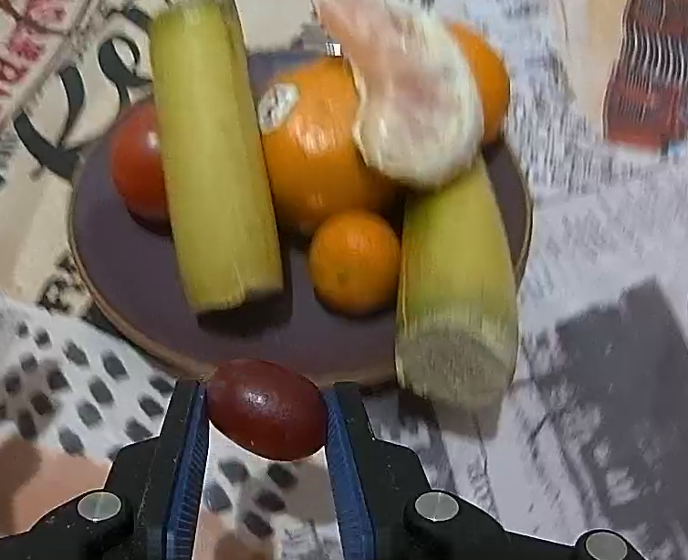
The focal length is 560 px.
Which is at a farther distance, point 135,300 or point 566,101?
point 566,101

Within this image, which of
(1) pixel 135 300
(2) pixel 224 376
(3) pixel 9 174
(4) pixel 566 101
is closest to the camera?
(2) pixel 224 376

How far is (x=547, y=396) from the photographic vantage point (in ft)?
0.626

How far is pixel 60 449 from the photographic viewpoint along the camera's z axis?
0.558ft

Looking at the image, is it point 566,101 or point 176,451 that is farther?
point 566,101

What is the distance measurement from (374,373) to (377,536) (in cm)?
10.1

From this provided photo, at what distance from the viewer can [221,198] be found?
17.5cm

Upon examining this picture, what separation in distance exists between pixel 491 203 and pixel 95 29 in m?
0.302

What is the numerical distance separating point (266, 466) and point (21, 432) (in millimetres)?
89

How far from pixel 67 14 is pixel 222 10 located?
0.928 feet

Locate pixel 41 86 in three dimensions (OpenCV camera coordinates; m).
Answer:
(-0.181, -0.119, 0.294)

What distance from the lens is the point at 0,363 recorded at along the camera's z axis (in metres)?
0.190

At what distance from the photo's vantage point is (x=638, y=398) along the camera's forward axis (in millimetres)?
187

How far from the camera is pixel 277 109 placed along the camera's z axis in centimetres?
19.4

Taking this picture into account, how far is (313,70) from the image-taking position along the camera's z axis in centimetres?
20.4

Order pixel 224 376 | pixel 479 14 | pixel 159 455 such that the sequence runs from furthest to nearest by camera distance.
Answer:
pixel 479 14 > pixel 224 376 > pixel 159 455

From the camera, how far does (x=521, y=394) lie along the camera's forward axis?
0.191 meters

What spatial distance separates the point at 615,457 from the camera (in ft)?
0.572

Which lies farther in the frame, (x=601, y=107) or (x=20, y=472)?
(x=601, y=107)

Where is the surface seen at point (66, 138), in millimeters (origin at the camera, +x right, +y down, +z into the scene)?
(-147, -76, 270)

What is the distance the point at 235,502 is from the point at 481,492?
0.255ft

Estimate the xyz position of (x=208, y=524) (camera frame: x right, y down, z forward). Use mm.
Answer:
(-39, 75, 158)

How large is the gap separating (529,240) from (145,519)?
0.179m
